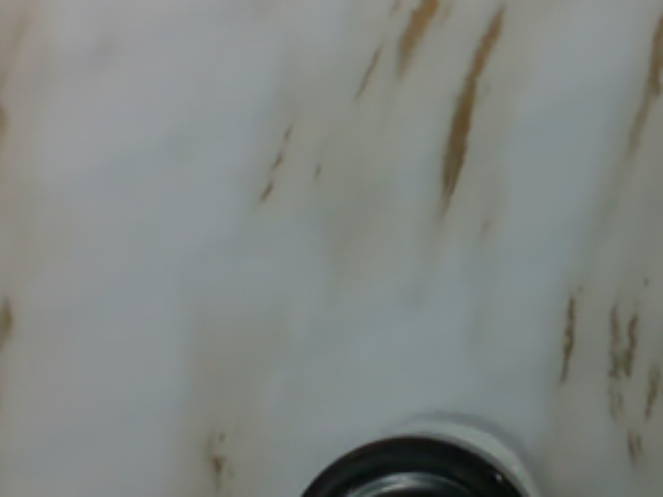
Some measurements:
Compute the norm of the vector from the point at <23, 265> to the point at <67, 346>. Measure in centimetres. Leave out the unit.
3.1
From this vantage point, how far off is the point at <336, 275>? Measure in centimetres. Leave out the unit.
37.7
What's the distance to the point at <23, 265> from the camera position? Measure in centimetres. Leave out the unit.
38.7
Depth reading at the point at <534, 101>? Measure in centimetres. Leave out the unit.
37.6
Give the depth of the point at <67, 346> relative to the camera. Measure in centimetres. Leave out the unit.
38.3
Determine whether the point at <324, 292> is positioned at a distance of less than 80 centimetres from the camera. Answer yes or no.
yes
